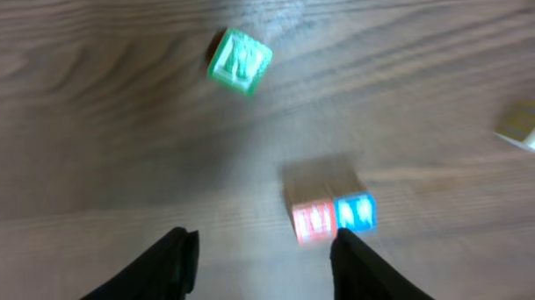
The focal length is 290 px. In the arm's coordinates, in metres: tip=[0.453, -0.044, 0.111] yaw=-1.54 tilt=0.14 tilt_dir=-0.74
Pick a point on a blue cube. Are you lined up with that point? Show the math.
Blue cube: pixel (356, 211)
Where the gripper would land: (238, 133)
Offset right in the picture ≈ 0.082 m
Offset up in the picture ≈ -0.053 m
Picture right, in the arm's axes = (cos(yaw), sin(yaw)) = (cos(-1.54), sin(-1.54)) = (0.031, -1.000)
Picture up, in the arm's axes = (-sin(yaw), cos(yaw)) = (1.000, 0.031)
Move = offset right · picture right + offset up · picture up = 0.082 · (0.031, -1.000) + (-0.053) · (1.000, 0.031) = (-0.050, -0.084) m
Target = tip + move = (0.453, -0.044) + (-0.050, -0.084) = (0.403, -0.128) m
Length of the move = √((-0.050)² + (-0.084)²) = 0.098 m
Lined up (within 0.02 m)? 0.098 ≥ 0.02, so no
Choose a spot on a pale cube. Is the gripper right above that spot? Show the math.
Pale cube: pixel (520, 124)
Where the gripper would land: (238, 133)
Offset right in the picture ≈ 0.213 m
Offset up in the picture ≈ 0.005 m
Picture right, in the arm's axes = (cos(yaw), sin(yaw)) = (cos(-1.54), sin(-1.54)) = (0.031, -1.000)
Picture up, in the arm's axes = (-sin(yaw), cos(yaw)) = (1.000, 0.031)
Move = offset right · picture right + offset up · picture up = 0.213 · (0.031, -1.000) + 0.005 · (1.000, 0.031) = (0.012, -0.213) m
Target = tip + move = (0.453, -0.044) + (0.012, -0.213) = (0.465, -0.257) m
Length of the move = √(0.012² + (-0.213)²) = 0.213 m
Lined up (within 0.02 m)? 0.213 ≥ 0.02, so no
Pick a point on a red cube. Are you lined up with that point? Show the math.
Red cube: pixel (314, 221)
Where the gripper would land: (238, 133)
Offset right in the picture ≈ 0.052 m
Offset up in the picture ≈ -0.059 m
Picture right, in the arm's axes = (cos(yaw), sin(yaw)) = (cos(-1.54), sin(-1.54)) = (0.031, -1.000)
Picture up, in the arm's axes = (-sin(yaw), cos(yaw)) = (1.000, 0.031)
Move = offset right · picture right + offset up · picture up = 0.052 · (0.031, -1.000) + (-0.059) · (1.000, 0.031) = (-0.057, -0.054) m
Target = tip + move = (0.453, -0.044) + (-0.057, -0.054) = (0.396, -0.098) m
Length of the move = √((-0.057)² + (-0.054)²) = 0.079 m
Lined up (within 0.02 m)? 0.079 ≥ 0.02, so no
